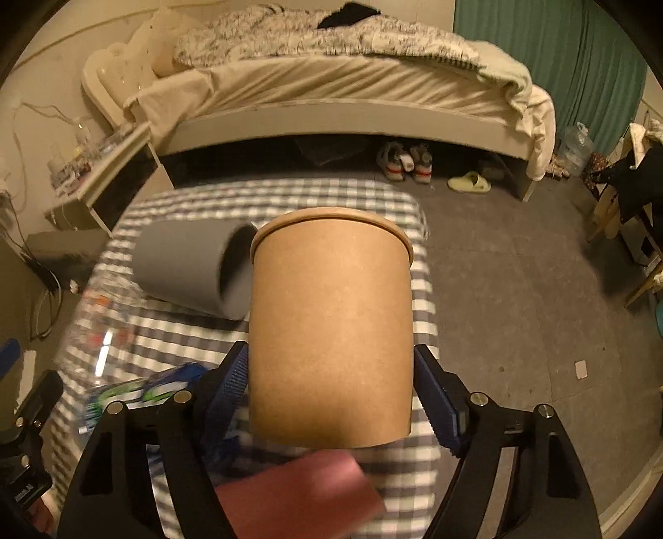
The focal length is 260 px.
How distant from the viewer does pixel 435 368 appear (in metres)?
0.091

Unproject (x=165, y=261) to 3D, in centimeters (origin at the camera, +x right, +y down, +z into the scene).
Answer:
(-11.3, -1.1, 14.8)

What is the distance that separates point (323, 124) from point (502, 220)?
2.893ft

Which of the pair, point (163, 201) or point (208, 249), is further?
point (163, 201)

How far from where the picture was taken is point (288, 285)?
3.67 inches

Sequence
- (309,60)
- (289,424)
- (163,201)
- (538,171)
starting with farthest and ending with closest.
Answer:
(538,171)
(309,60)
(163,201)
(289,424)

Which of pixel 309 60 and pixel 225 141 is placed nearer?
pixel 309 60

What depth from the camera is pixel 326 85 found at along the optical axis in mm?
732

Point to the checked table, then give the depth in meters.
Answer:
[174, 332], 0.188 meters

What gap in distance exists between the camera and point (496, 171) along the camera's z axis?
42.18 inches

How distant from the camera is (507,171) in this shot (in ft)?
3.572

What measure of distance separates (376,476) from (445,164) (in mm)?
1383

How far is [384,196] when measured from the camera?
26.3 centimetres

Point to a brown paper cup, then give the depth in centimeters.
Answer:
(332,328), 8.5 centimeters

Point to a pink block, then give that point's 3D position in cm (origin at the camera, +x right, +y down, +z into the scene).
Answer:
(307, 494), at (-1.1, 10.0, 8.7)

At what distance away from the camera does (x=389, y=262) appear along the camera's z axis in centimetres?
10.0

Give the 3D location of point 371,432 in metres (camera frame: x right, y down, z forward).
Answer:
(0.014, 0.053, 0.076)

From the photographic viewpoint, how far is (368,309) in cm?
9.0

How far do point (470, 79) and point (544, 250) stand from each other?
801 millimetres

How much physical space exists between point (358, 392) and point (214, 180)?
132.5cm
